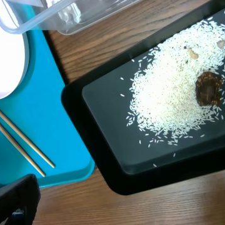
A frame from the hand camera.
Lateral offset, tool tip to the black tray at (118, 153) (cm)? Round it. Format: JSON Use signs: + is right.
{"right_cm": -3}
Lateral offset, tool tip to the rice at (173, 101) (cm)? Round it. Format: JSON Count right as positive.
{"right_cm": 5}
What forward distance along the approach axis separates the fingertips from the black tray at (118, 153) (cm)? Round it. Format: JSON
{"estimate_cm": 20}
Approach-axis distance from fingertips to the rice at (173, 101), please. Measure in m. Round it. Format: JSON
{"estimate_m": 0.19}
